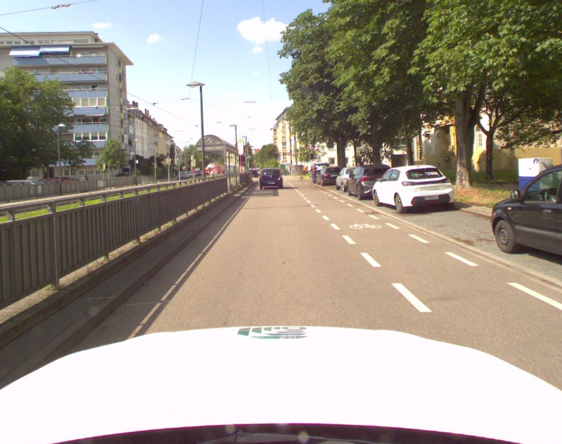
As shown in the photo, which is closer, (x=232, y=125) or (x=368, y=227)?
(x=368, y=227)

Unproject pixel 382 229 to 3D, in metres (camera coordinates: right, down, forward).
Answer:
(2.43, 0.16, 10.43)

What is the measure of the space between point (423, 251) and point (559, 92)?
1624 centimetres

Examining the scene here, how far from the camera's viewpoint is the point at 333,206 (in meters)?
16.8

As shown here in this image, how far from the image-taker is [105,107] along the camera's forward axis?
65.6 meters

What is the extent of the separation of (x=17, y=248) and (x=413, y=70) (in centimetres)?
1478

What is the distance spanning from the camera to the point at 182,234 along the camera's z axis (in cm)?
934

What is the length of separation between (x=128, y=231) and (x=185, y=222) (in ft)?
12.2

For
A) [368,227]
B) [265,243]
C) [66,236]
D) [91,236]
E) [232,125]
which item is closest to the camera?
[66,236]

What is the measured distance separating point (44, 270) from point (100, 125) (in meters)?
68.8

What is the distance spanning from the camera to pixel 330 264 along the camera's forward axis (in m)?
6.92

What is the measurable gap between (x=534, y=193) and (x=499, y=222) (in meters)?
0.89

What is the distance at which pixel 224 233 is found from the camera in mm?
10231

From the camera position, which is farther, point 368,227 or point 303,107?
point 303,107

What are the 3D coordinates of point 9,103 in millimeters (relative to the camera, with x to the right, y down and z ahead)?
(-24983, -10654, 36963)

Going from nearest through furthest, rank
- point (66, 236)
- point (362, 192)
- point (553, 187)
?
point (66, 236) < point (553, 187) < point (362, 192)

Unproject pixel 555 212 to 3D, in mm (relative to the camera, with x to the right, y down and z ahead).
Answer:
(3774, -142, 6005)

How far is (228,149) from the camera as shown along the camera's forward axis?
2278 cm

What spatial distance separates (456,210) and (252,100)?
1313 inches

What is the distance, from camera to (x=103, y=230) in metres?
5.96

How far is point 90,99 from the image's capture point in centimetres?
6518

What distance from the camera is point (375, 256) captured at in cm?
751

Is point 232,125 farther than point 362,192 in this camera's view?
Yes
